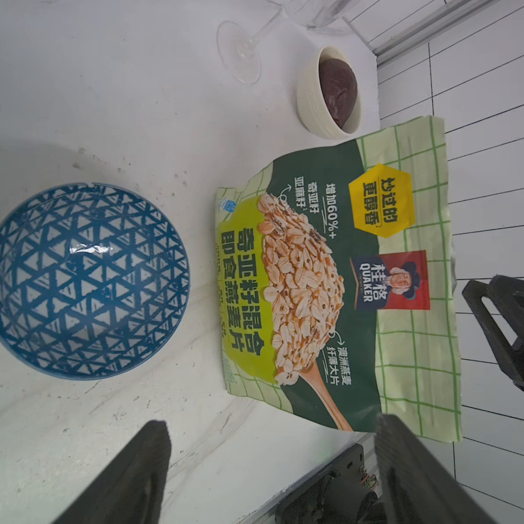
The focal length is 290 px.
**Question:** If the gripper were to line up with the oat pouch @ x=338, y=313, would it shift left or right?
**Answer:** right

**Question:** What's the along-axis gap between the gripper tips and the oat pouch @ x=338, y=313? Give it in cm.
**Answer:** 12.4

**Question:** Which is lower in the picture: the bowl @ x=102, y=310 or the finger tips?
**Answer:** the finger tips

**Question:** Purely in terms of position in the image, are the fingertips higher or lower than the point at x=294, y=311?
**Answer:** lower

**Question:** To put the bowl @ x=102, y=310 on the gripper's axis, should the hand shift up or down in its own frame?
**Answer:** down

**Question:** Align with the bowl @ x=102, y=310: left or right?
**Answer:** left

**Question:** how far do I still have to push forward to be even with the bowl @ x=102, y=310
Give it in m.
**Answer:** 0.096

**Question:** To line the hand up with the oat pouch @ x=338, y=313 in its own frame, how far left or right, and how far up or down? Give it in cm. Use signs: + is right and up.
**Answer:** [6.4, -4.9]

